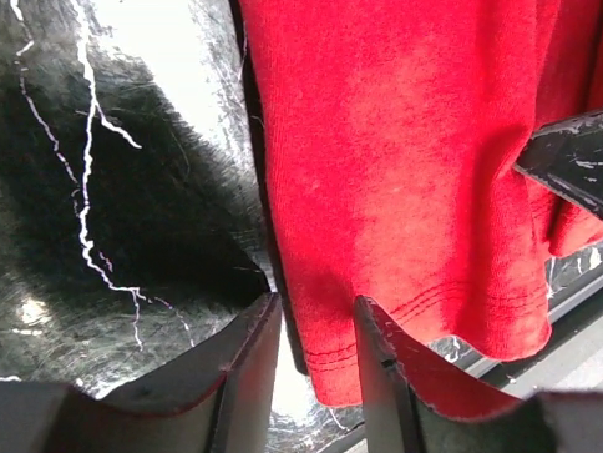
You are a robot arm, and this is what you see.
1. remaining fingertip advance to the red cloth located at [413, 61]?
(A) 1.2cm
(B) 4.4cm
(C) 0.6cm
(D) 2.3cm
(B)
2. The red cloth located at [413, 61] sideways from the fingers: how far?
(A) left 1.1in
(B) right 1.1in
(B)
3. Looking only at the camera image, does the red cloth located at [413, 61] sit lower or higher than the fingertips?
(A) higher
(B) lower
(A)
